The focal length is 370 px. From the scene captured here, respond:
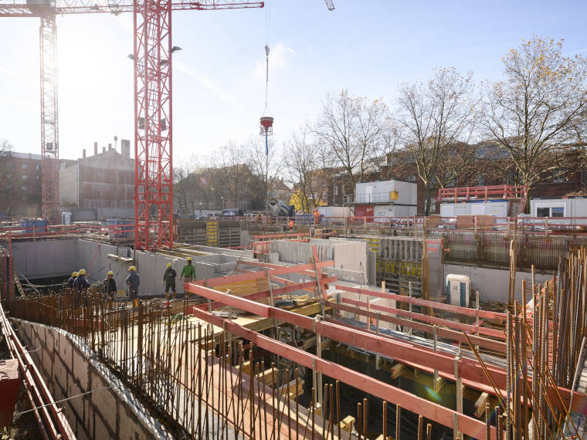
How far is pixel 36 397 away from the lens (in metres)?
7.12

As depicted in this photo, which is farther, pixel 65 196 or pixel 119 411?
pixel 65 196

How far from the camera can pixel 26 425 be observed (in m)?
7.58

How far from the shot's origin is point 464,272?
64.2ft

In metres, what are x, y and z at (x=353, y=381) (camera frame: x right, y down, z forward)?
(0.58, 1.60, 3.65)

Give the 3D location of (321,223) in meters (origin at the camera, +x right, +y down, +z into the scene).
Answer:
(2.42, 0.34, 33.18)

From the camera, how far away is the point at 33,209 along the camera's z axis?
65299 millimetres

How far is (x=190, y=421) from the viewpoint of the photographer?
14.8 ft

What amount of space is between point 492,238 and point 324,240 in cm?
873

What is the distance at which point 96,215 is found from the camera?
2164 inches

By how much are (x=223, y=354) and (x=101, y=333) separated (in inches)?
161

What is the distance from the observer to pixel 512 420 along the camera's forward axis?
8.13ft

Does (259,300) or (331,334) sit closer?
(331,334)

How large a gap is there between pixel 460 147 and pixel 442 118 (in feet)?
16.3

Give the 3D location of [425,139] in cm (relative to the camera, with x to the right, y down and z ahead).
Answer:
(1240, -763, 3649)

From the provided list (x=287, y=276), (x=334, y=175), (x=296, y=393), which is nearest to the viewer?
(x=296, y=393)

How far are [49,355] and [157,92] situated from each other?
18193 millimetres

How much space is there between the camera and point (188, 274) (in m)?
13.0

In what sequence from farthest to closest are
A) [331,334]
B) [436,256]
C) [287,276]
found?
[436,256] → [287,276] → [331,334]

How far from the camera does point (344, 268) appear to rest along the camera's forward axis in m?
16.3

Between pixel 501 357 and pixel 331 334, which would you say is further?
pixel 501 357

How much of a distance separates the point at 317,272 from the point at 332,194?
50.2m

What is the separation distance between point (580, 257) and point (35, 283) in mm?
26593
